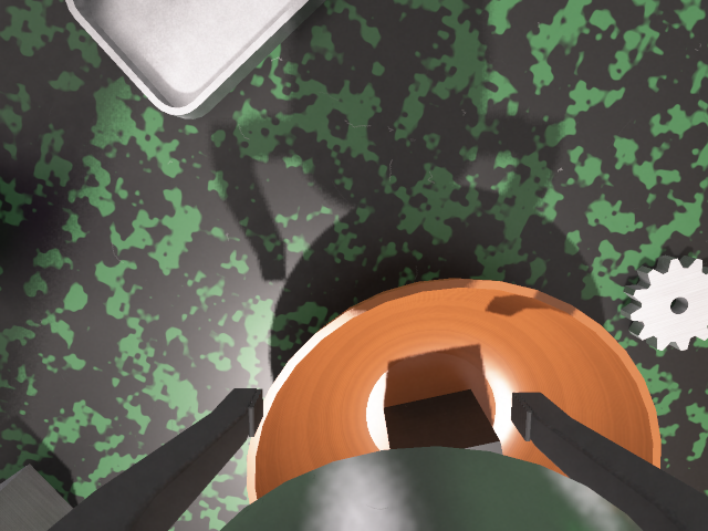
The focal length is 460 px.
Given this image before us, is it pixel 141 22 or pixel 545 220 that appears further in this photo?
pixel 545 220

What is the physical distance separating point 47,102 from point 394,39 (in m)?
0.144

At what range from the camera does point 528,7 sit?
7.31 inches

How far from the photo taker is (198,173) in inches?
7.73

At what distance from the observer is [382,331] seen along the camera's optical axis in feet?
0.659

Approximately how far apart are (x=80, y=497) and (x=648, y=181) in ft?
1.000

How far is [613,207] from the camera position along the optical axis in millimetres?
203

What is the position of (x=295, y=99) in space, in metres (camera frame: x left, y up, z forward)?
(0.024, 0.069, 0.191)

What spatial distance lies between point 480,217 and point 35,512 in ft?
0.796

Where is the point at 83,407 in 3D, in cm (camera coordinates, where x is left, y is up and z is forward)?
(12.7, -6.7, 21.8)

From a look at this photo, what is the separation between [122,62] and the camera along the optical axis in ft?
0.565

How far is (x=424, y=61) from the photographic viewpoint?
0.189m

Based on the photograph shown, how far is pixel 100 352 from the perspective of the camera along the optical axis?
212 mm

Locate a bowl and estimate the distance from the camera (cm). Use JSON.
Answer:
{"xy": [445, 362], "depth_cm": 21.2}

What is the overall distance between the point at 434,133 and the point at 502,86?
0.110 feet

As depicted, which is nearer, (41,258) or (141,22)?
(141,22)

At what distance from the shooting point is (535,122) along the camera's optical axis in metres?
0.195

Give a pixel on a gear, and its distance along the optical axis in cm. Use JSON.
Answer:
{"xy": [659, 298], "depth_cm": 20.4}
